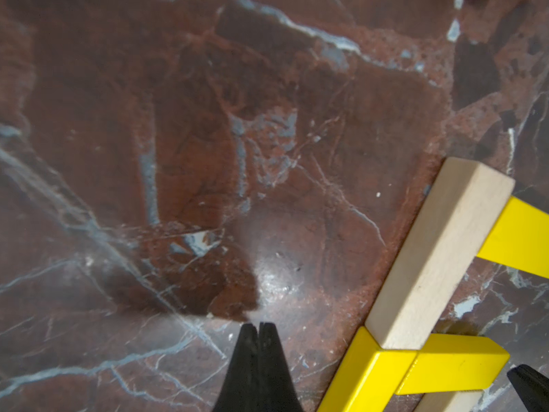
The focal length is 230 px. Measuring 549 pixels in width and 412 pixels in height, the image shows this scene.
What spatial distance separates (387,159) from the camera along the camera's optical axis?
0.328 ft

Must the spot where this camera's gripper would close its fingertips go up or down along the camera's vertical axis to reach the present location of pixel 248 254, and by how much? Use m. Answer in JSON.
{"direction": "up", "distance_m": 0.031}

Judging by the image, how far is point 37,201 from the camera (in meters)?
0.064

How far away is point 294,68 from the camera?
0.251ft

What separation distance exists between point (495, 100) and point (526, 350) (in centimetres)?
22.1

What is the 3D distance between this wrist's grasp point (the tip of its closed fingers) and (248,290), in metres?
0.017

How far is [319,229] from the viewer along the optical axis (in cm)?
10.1

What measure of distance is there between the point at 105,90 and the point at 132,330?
0.266 ft

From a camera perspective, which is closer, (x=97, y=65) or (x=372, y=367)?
(x=97, y=65)

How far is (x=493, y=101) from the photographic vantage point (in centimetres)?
10.8

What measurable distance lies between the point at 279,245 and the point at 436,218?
71 millimetres

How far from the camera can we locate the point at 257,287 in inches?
3.94

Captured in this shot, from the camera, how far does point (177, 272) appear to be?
0.086 metres

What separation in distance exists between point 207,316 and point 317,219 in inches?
2.37

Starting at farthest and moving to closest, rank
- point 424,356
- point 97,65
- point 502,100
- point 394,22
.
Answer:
1. point 424,356
2. point 502,100
3. point 394,22
4. point 97,65

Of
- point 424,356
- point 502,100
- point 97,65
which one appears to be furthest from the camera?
point 424,356

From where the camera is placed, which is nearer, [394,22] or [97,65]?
[97,65]

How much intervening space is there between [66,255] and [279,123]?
82 mm

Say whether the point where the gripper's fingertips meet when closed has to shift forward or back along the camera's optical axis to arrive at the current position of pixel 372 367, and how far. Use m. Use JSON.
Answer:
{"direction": "forward", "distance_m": 0.025}

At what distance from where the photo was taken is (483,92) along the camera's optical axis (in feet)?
0.345

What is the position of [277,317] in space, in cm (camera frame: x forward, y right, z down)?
(10.9, 0.1, 4.9)

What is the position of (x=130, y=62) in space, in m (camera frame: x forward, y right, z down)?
(0.062, -0.040, -0.038)

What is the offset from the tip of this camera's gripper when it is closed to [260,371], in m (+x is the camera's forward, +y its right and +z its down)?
(-0.024, 0.002, -0.002)

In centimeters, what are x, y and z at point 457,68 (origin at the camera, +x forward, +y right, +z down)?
(9.7, 7.3, -5.1)

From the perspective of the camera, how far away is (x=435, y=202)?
109mm

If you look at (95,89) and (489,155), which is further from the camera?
(489,155)
